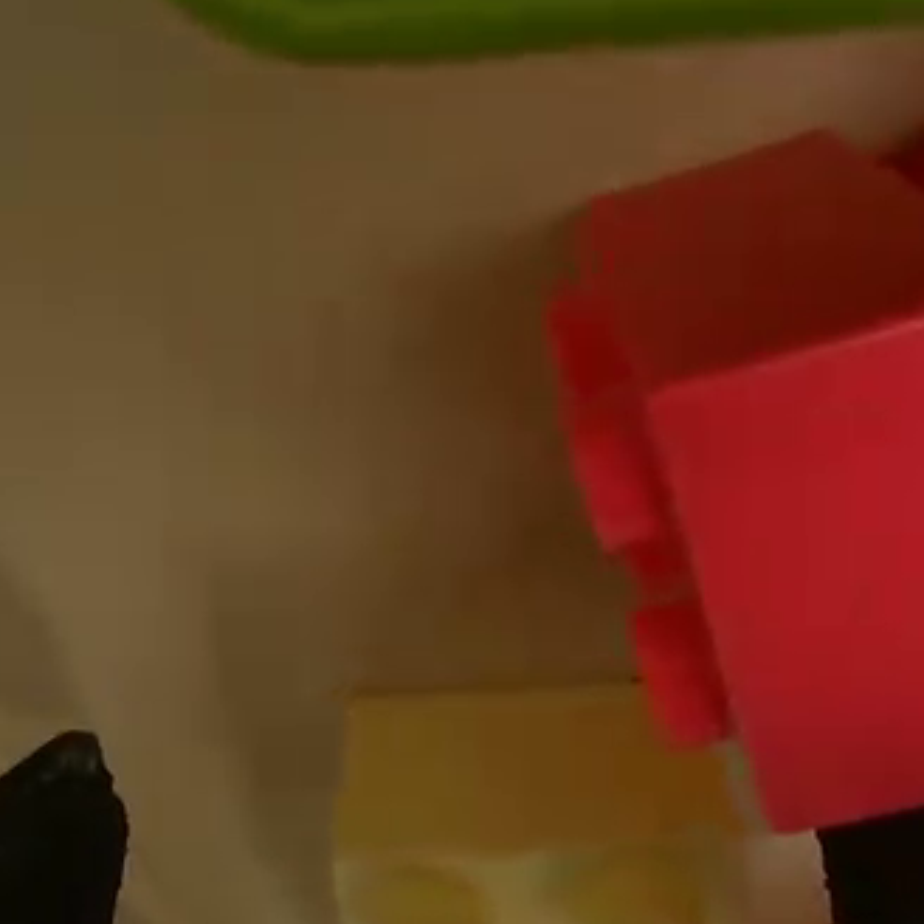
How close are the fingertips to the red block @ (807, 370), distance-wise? 5.8cm
